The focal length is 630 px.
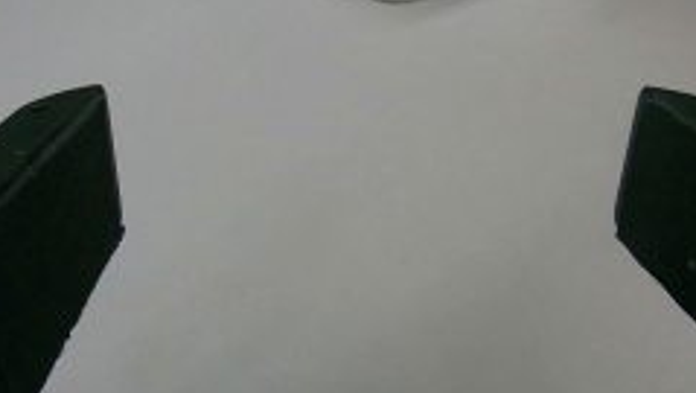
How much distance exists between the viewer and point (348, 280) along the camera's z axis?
0.642 ft

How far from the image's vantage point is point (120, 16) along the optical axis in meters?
0.306

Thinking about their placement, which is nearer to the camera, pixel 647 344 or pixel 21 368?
pixel 21 368

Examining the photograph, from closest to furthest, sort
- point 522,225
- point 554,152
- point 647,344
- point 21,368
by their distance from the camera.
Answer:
point 21,368 < point 647,344 < point 522,225 < point 554,152

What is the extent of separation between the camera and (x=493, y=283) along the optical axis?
7.57 inches

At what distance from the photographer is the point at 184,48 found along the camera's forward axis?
283mm

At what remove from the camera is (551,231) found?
203 millimetres

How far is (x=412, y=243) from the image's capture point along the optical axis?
20.4cm

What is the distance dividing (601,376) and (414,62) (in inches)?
5.74

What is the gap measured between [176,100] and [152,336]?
0.357 feet

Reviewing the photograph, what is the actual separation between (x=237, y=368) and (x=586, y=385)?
0.093 meters

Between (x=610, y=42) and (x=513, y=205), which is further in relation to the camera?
(x=610, y=42)

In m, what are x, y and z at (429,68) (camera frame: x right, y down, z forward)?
(0.034, -0.054, 0.263)

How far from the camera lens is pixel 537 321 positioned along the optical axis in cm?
18.3

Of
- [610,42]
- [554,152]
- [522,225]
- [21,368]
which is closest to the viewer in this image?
[21,368]

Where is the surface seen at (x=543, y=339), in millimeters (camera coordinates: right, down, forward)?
(53, 39, 179)

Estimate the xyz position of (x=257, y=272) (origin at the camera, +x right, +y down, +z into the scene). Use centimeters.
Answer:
(-2.8, 2.3, 20.0)

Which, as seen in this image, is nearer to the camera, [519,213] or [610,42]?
[519,213]

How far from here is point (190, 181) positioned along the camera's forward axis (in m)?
0.228

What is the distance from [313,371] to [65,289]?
10.2cm

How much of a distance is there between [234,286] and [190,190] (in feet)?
0.152

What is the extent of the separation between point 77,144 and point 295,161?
0.477ft

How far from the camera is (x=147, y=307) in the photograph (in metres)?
0.193
